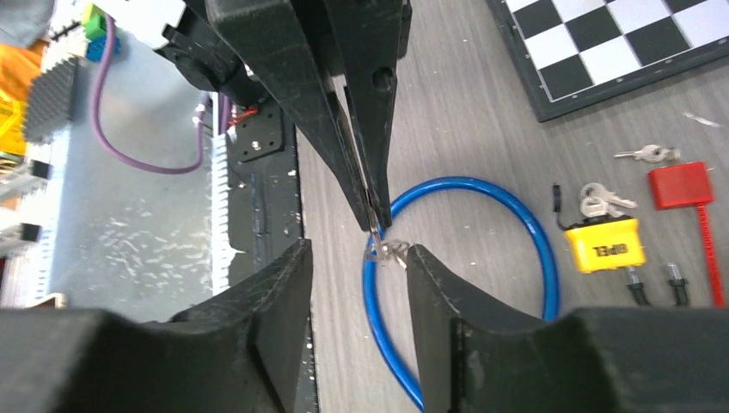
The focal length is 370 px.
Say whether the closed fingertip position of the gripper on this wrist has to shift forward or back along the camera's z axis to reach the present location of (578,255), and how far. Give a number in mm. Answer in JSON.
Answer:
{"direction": "forward", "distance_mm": 135}

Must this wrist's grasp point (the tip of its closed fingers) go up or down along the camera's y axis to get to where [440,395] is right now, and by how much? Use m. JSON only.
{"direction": "down", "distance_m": 0.024}

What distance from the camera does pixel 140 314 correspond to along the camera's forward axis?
482 mm

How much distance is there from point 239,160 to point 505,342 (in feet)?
1.55

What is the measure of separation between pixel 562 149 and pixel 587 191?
4.4 cm

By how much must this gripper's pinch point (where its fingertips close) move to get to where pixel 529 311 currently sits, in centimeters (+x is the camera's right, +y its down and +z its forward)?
(14.0, 7.1, 16.1)

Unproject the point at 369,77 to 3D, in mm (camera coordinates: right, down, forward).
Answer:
(1, -44, 126)

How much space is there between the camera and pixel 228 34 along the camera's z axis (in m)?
0.10

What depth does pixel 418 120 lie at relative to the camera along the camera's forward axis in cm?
39.6

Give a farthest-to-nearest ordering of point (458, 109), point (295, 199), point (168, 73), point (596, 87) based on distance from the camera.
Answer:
point (168, 73), point (295, 199), point (458, 109), point (596, 87)

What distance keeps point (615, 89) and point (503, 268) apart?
0.582 feet

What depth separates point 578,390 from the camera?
0.116 ft

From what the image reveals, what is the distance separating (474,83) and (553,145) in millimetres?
103

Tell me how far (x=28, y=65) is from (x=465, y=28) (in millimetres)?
1792

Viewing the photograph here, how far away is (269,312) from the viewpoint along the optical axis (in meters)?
0.08

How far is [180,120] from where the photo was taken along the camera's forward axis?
55.0 cm

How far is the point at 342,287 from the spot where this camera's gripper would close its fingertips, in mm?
244

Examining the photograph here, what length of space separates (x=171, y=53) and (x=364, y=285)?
303 mm

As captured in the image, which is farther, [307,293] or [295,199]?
[295,199]

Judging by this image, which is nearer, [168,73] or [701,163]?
[701,163]

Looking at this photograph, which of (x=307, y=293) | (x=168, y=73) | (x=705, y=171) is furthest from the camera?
(x=168, y=73)

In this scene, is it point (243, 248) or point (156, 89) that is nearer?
point (243, 248)

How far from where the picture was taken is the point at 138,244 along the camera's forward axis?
51.7 cm

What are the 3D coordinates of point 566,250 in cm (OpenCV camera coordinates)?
(16.9, 3.6, 31.1)

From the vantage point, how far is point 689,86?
1.002 feet

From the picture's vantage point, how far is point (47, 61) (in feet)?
2.50

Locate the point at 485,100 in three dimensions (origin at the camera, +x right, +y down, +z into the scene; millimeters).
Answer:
(119, -108, 372)
